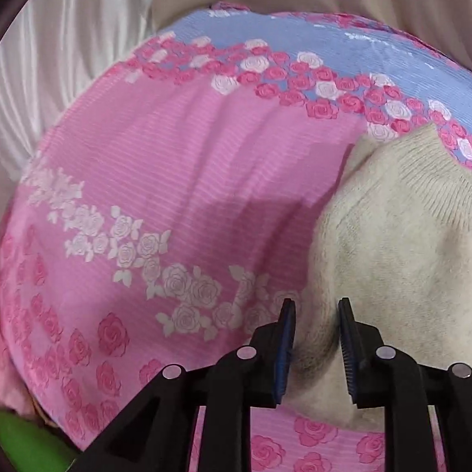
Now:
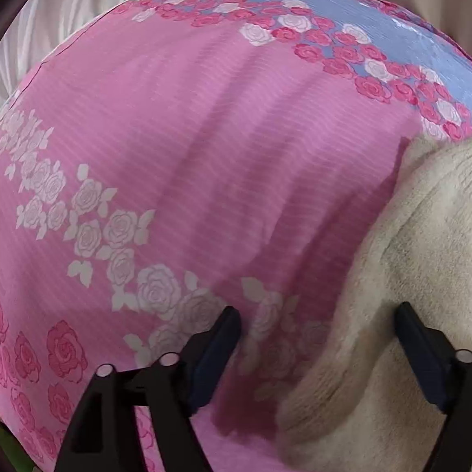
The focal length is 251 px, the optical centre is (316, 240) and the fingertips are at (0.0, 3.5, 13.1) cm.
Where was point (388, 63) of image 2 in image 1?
[338, 80]
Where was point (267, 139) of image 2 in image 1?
[238, 171]
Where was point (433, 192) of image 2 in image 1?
[373, 188]
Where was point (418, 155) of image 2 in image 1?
[360, 158]
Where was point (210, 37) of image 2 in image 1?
[189, 94]
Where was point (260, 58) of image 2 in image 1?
[229, 106]
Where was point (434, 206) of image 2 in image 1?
[374, 200]
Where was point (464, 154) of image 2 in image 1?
[406, 149]
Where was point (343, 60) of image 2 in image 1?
[296, 90]
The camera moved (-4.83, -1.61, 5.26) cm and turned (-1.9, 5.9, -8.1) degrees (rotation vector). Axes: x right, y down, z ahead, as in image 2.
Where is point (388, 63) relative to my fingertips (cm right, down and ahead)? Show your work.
Same point in image 1: (338, 80)
Lens distortion: too large to triangulate
Depth by eye ≈ 20.9 cm
Right of the camera ≈ 7.6 cm
Down from the camera ≈ -18.8 cm
From the fingertips = (right, down, depth) − fingertips = (7.6, -18.8, 20.9) − (0.0, 3.5, 13.1) = (7.6, -22.3, 7.8) cm
Between the fingers? no
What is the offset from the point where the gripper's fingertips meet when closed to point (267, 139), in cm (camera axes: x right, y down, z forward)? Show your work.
Same point in image 1: (238, 171)
Lens distortion: too large to triangulate
Depth by eye ≈ 14.2 cm
Right of the camera ≈ -3.0 cm
Down from the camera ≈ -6.1 cm
From the fingertips = (right, down, depth) − fingertips = (-3.0, -6.1, 14.2) − (0.0, 3.5, 13.1) = (-3.0, -9.6, 1.1) cm
Between the fingers? no
